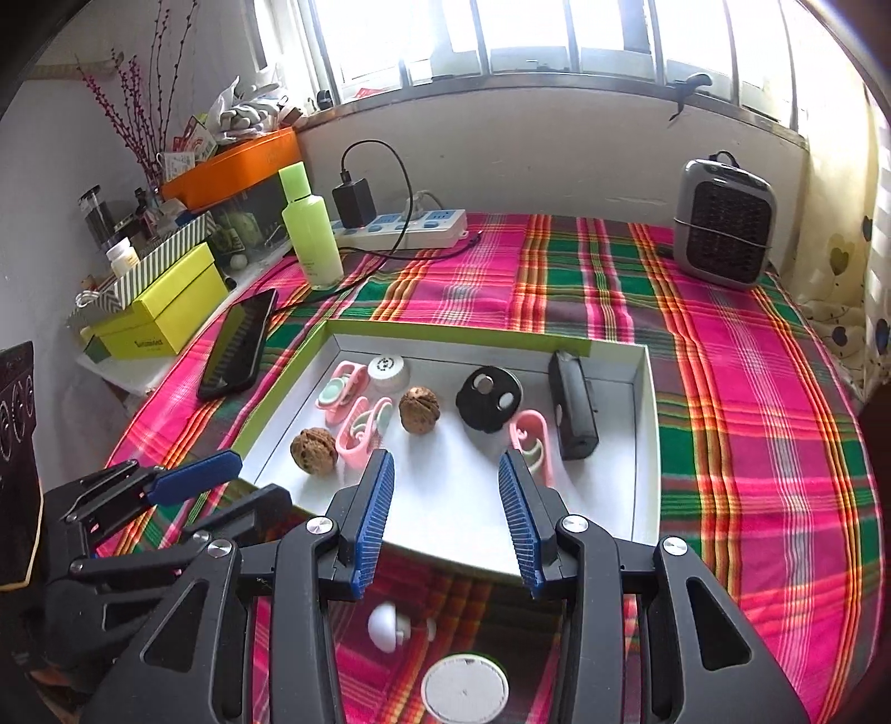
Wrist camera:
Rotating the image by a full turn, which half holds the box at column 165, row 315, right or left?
left
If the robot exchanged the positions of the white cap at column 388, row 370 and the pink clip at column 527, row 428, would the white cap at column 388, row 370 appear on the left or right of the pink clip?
right
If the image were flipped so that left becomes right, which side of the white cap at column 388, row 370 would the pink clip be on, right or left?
left
